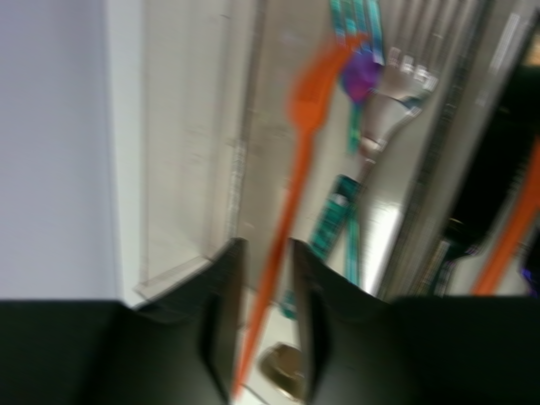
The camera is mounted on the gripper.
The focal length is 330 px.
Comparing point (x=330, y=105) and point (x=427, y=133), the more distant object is point (x=330, y=105).
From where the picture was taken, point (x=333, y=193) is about 0.182 meters away.
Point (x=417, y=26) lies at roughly 0.150 meters from the camera.
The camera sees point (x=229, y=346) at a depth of 0.097 meters.
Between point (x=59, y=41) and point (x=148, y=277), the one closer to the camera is point (x=148, y=277).
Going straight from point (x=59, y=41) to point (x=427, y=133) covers 0.335 meters.
